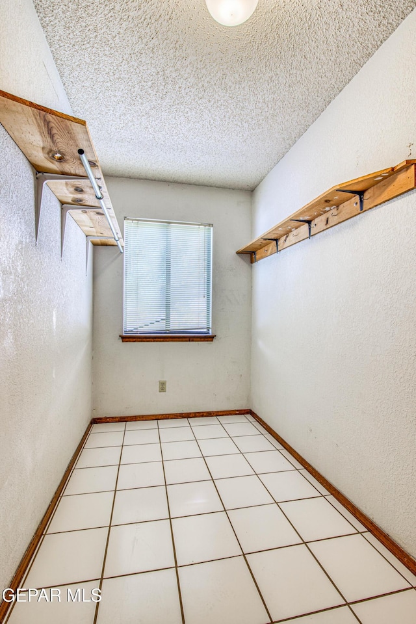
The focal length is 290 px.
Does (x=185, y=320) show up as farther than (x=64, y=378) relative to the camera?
Yes

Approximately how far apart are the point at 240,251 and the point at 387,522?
2595mm

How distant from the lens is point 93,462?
2.21 metres

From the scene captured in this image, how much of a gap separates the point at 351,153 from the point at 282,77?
64 cm

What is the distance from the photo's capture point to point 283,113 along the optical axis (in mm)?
2088

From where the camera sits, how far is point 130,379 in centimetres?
309

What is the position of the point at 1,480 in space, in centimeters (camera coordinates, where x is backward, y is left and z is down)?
(-109, 78, 64)

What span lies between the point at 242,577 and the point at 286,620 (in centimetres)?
22

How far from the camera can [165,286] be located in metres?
3.21

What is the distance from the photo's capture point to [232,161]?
276 cm

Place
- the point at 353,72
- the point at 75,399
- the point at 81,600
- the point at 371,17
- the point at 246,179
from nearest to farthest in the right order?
1. the point at 81,600
2. the point at 371,17
3. the point at 353,72
4. the point at 75,399
5. the point at 246,179

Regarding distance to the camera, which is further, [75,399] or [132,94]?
[75,399]

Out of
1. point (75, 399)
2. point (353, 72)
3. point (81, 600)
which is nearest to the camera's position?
point (81, 600)

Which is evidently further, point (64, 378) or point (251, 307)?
point (251, 307)

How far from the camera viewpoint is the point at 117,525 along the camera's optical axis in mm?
1562

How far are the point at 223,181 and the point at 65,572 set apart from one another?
10.9ft

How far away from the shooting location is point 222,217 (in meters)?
3.35

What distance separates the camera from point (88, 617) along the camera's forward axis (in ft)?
3.58

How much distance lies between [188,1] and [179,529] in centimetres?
262

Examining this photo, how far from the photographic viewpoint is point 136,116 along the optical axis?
7.02 ft

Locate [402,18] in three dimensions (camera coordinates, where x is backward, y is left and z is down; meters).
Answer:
(-1.38, -0.93, -1.41)

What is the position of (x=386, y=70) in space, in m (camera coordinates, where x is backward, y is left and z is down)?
(-1.50, -0.93, -1.26)

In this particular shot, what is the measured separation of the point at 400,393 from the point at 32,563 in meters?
1.89
